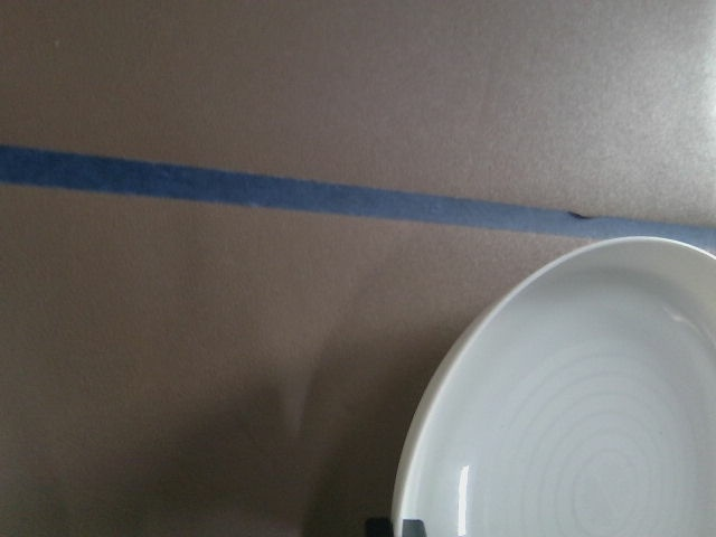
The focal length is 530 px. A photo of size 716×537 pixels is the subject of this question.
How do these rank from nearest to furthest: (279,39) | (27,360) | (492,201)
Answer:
(27,360)
(279,39)
(492,201)

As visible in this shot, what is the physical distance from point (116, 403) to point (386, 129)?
12.1 cm

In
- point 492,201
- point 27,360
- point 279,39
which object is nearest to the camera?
point 27,360

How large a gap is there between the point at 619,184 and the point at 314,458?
17.0 cm

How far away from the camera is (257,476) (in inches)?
6.20

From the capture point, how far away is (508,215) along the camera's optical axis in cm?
20.1

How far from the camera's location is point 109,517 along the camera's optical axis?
0.14m

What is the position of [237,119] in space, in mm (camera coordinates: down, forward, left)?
(-49, 162, 37)

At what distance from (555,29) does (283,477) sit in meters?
0.20

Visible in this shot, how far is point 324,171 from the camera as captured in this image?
0.564 ft

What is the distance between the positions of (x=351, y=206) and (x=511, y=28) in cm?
10.3

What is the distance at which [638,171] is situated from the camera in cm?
23.1

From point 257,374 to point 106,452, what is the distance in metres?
0.04

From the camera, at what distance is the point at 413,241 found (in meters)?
0.18

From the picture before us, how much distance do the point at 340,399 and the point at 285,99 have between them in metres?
0.10

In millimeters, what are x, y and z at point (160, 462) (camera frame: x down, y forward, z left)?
(51, 147, 55)

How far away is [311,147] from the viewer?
17.1 cm

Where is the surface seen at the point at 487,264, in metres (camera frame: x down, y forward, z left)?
(-0.005, 0.196, -0.048)

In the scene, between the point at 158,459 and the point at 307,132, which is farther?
the point at 307,132

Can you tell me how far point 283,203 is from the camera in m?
0.17

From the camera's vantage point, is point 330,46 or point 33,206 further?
point 330,46

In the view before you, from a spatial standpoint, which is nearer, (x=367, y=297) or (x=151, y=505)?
(x=151, y=505)

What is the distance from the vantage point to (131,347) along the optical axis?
0.15 meters
